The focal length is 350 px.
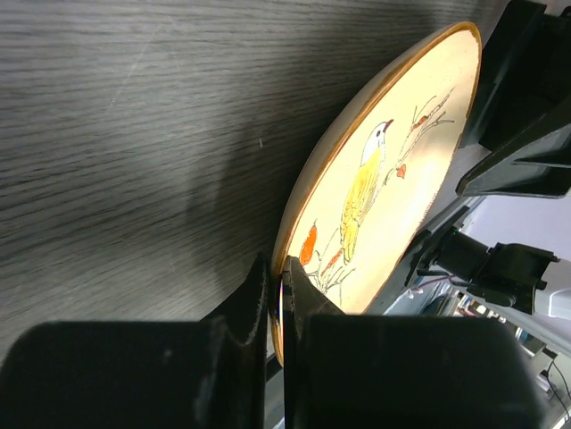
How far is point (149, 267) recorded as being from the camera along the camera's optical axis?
4.76 inches

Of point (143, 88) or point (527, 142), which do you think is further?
point (527, 142)

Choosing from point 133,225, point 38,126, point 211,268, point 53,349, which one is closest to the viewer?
point 53,349

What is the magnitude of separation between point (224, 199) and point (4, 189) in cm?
6.8

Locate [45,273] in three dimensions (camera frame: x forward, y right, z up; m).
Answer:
(0.093, -0.065, -0.015)

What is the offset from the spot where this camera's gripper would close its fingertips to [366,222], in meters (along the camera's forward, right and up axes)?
(0.075, 0.054, 0.015)

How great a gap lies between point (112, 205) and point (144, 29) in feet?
0.15

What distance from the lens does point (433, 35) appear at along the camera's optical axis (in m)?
0.15

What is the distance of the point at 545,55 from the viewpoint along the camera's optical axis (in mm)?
232

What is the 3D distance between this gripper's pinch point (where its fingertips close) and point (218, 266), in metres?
0.03

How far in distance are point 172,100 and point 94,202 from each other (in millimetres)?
35

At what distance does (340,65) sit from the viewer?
0.14m

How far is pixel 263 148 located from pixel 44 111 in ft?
0.24

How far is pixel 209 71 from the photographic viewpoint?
0.327 feet

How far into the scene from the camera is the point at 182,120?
10.1 cm

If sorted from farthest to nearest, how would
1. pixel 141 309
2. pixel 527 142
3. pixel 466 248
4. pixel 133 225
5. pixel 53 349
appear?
pixel 466 248
pixel 527 142
pixel 141 309
pixel 133 225
pixel 53 349

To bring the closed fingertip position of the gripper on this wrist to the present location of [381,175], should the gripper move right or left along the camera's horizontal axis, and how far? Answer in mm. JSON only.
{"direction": "right", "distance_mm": 59}

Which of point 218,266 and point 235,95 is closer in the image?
point 235,95

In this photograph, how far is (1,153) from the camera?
7.2 cm

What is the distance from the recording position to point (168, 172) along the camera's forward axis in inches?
4.20

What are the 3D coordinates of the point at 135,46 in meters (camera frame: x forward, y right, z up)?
(0.082, -0.036, 0.040)

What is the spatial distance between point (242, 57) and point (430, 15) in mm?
128

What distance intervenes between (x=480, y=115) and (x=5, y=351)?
0.29 metres

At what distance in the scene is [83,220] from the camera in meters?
0.09

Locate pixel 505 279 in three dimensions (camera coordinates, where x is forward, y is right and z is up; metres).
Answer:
(0.460, 0.290, -0.083)

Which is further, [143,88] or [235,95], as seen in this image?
[235,95]

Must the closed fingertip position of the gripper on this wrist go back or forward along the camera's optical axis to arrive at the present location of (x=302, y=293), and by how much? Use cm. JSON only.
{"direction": "back", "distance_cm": 5.2}
